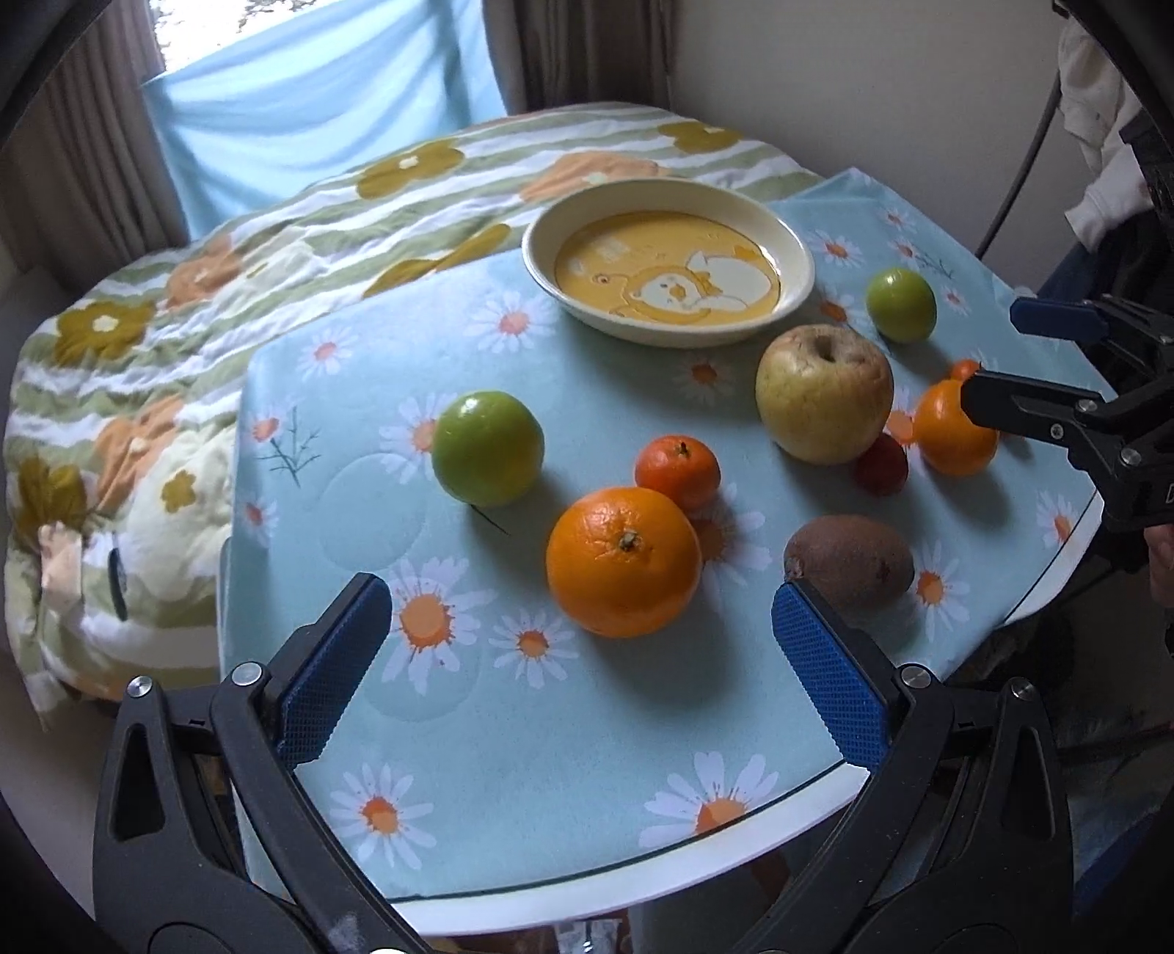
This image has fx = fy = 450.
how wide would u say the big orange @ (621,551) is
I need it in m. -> 0.058 m
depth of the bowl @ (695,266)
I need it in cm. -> 30.1 cm
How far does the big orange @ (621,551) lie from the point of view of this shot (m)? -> 0.154 m
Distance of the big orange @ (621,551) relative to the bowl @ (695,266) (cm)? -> 23.2 cm
